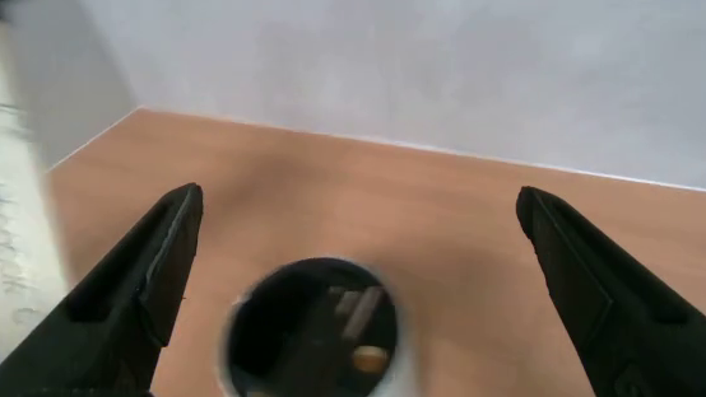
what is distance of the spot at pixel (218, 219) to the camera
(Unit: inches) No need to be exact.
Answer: Approx. 31 inches.
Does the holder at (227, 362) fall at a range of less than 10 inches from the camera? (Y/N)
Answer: N.
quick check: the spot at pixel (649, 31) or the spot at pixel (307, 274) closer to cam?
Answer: The spot at pixel (307, 274).
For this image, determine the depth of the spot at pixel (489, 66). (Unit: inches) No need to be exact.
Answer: Approx. 24 inches.
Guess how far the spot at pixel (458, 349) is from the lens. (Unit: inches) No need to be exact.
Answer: Approx. 20 inches.
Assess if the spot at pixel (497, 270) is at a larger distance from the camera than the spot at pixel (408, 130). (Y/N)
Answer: N.
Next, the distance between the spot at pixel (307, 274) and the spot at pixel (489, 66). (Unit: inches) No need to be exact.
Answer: Approx. 17 inches.
